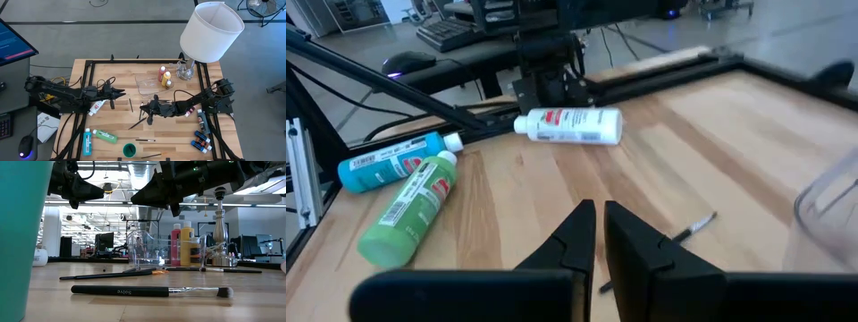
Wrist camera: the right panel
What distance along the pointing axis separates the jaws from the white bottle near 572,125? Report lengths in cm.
About 30.6 centimetres.
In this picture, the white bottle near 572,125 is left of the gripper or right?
Left.
